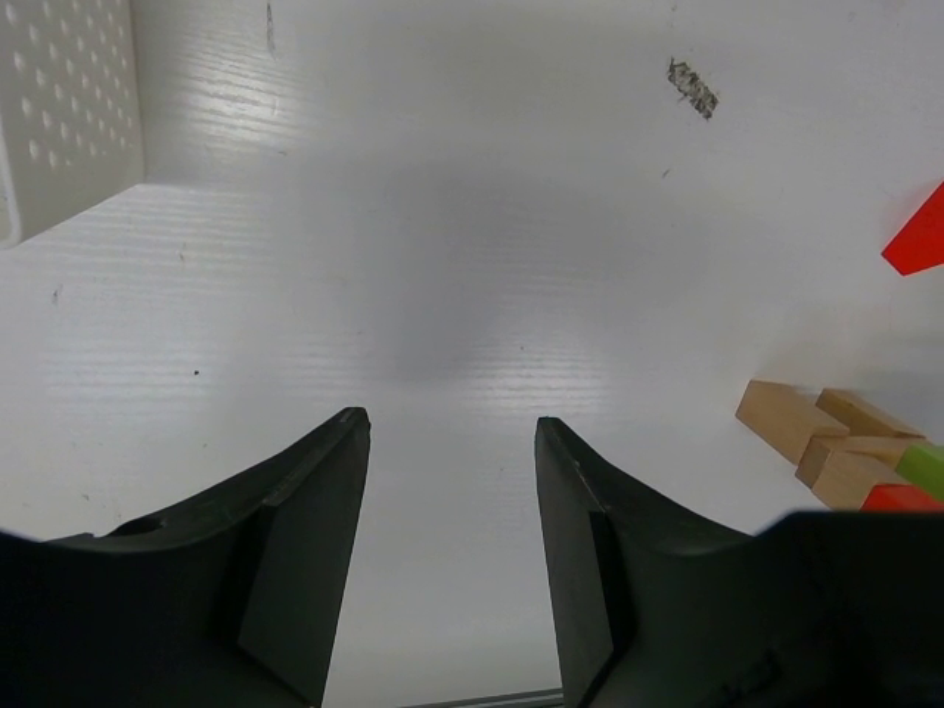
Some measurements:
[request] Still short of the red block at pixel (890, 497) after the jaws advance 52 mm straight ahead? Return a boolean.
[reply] false
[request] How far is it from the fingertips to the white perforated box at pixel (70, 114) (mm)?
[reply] 129 mm
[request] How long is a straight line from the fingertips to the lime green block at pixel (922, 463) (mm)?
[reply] 264 mm
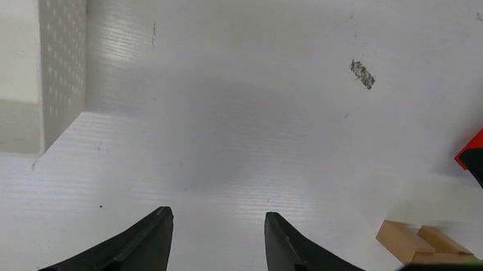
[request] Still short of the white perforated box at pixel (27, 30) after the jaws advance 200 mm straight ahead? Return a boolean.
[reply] false
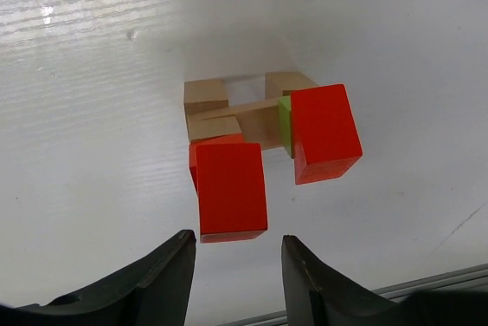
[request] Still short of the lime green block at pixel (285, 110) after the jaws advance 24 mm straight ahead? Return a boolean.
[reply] true
